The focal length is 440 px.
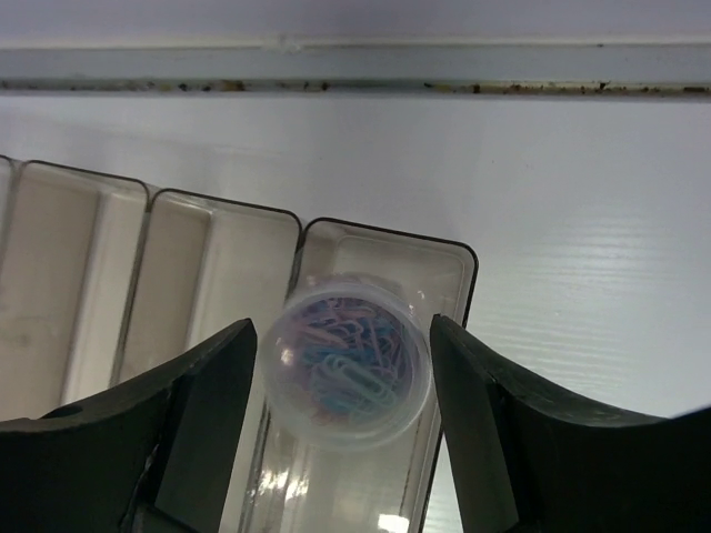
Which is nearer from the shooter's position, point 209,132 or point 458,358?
point 458,358

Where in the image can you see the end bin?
[444,278]

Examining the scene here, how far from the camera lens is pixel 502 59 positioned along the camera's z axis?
24.6 cm

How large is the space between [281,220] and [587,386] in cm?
19.0

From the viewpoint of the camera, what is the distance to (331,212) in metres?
0.253

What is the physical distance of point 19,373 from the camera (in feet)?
0.926

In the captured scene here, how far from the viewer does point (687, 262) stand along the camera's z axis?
22.2 cm

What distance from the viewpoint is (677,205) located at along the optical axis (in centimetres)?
22.4

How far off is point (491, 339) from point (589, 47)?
0.558 ft

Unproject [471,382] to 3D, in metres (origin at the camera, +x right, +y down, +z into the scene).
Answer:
(0.025, 0.025, 0.096)

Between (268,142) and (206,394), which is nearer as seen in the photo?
(206,394)

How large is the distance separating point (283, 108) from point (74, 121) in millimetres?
142

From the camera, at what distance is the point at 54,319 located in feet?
0.917

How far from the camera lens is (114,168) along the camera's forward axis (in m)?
0.276

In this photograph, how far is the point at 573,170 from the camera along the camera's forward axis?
0.764 feet

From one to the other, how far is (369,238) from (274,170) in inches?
2.81

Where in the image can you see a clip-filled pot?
[347,363]

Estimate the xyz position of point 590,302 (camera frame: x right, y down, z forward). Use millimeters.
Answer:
(122, 17, 229)

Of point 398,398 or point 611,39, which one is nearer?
point 398,398
